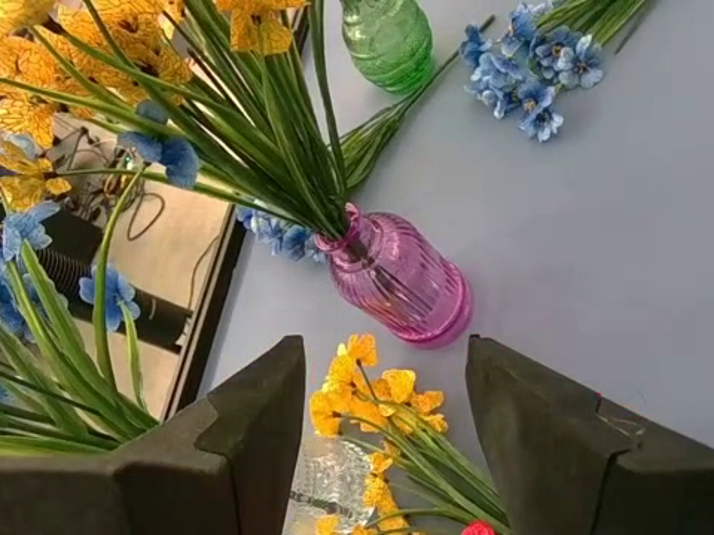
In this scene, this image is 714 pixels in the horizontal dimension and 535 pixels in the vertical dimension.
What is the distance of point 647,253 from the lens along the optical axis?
293 millimetres

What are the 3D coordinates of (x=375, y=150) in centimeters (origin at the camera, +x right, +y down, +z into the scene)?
(1.7, -10.6, 44.2)

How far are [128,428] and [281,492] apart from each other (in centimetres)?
15.8

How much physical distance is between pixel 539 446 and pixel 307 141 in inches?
6.90

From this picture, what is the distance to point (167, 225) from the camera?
7.417 feet

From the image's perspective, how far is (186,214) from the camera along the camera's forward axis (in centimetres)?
220.6

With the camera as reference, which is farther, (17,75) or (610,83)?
(610,83)

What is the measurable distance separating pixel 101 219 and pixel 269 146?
2812 millimetres

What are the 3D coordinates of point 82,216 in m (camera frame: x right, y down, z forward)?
(-1.614, -0.301, 2.771)

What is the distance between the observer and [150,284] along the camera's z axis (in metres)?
2.14

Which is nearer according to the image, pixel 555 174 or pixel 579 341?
pixel 579 341

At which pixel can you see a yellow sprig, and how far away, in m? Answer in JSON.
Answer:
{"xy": [369, 393], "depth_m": 0.312}

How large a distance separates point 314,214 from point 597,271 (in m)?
0.19

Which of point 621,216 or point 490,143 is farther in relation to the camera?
point 490,143

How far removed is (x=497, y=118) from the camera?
0.39 metres

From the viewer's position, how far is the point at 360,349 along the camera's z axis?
333 millimetres

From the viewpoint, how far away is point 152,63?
164 millimetres

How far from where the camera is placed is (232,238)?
0.50 m
